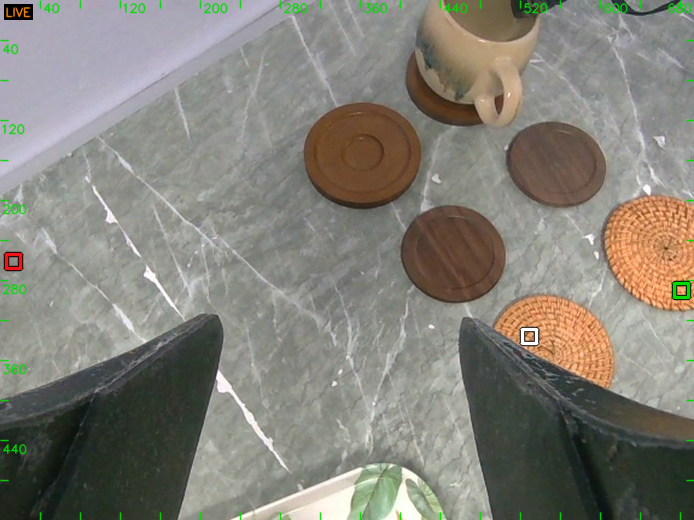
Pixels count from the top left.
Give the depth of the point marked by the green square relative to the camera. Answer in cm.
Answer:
38.9
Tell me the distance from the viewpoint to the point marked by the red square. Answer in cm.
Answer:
43.6
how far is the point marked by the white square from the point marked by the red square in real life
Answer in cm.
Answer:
46.2
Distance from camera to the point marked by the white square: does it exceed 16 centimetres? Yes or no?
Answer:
yes
